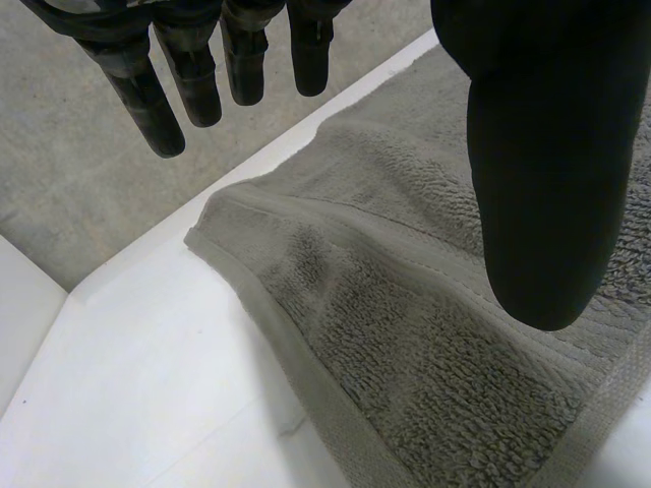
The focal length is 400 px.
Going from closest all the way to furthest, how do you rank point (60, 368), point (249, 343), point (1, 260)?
point (249, 343)
point (60, 368)
point (1, 260)

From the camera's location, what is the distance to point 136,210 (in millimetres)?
652

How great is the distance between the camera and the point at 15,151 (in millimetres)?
573

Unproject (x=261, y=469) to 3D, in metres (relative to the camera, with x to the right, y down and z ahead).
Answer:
(-0.026, 0.088, 0.158)

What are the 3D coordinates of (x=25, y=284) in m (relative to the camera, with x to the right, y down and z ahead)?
(-0.418, 0.051, 0.550)

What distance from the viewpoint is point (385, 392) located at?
157 mm

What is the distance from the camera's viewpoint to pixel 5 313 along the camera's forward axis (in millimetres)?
472

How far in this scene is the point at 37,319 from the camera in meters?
0.51

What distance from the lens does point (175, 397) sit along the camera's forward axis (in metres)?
0.23

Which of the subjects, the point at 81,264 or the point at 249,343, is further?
the point at 81,264

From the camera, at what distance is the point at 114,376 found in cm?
29.6

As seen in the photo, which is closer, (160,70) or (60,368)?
(60,368)

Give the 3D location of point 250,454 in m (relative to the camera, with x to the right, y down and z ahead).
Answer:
(-0.032, 0.087, 0.166)

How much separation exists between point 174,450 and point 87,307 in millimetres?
367

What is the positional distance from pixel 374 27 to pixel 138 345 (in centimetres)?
64.7

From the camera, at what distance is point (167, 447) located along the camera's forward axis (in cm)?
19.8

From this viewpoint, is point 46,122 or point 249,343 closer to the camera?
point 249,343

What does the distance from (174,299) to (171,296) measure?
0.01 m

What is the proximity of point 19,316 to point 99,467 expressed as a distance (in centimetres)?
37.6

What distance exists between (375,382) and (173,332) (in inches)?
7.48

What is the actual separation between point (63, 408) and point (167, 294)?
4.57 inches

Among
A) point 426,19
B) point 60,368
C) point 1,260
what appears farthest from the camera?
point 426,19

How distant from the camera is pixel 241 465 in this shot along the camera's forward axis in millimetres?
165
